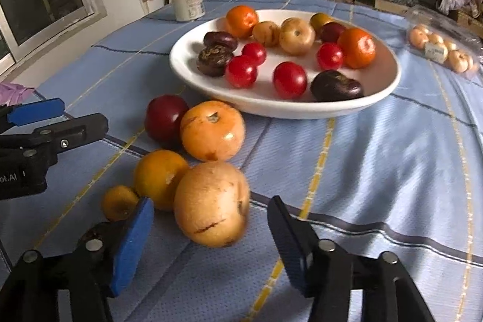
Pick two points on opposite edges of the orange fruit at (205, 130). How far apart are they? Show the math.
Physical size ≈ 4.4 cm
Endpoints: (180, 131), (245, 130)
Apparent size = √((245 − 180)² + (131 − 130)²) = 65 px
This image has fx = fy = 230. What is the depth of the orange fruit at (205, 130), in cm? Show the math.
Depth = focal length × physical size ÷ apparent size = 230 × 4.4 ÷ 65 = 15.6 cm
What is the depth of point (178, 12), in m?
0.424
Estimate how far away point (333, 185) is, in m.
0.135
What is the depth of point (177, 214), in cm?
11.0
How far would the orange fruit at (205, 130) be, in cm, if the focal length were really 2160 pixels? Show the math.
Depth = focal length × physical size ÷ apparent size = 2160 × 4.4 ÷ 65 = 146.2 cm
